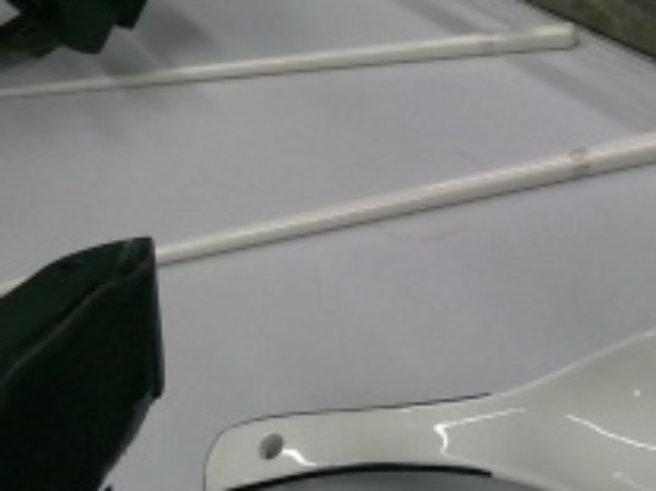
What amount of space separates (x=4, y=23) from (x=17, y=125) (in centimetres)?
9.8

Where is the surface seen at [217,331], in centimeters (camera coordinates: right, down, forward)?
(-3.0, 2.4, 20.0)

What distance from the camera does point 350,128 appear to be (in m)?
0.24

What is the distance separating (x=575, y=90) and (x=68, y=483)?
0.655ft

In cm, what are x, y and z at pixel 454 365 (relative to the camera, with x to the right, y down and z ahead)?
(3.2, 3.0, 17.0)

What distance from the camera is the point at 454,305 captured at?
18.1 cm

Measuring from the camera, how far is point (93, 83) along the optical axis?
30.5 cm

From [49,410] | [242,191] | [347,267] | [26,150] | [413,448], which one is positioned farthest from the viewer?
[26,150]

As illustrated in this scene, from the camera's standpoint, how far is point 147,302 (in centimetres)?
8.3

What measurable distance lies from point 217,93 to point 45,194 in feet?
0.24

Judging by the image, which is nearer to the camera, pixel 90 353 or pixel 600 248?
pixel 90 353

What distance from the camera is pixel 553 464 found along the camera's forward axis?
13.9cm

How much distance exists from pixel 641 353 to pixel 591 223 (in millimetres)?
52

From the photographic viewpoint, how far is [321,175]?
229mm

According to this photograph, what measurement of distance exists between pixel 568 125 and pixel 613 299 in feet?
0.22

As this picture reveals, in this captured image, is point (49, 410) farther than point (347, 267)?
No

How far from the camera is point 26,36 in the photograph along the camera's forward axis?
339 mm

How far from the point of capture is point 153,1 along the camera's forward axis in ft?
1.13

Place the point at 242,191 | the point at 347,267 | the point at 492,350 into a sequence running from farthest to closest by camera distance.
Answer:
the point at 242,191
the point at 347,267
the point at 492,350

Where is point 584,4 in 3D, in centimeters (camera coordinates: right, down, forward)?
(9.2, -8.7, 23.4)

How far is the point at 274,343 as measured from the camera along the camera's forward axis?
191 mm

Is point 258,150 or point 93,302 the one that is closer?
point 93,302

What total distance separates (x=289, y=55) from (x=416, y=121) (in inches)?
2.85
